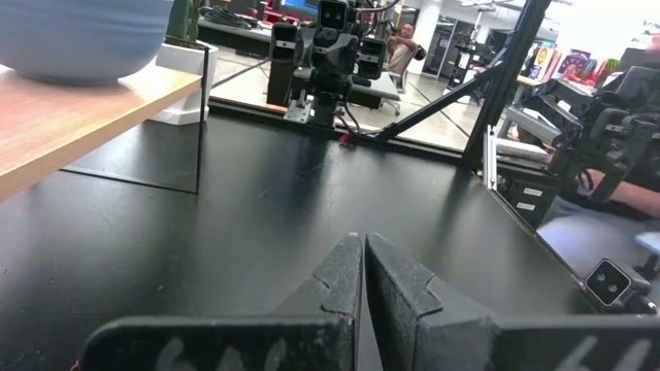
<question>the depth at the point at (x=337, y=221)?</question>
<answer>45.3 cm</answer>
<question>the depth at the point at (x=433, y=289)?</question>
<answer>6.8 cm</answer>
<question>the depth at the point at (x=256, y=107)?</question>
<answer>79.9 cm</answer>
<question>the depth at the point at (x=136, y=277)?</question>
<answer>29.7 cm</answer>
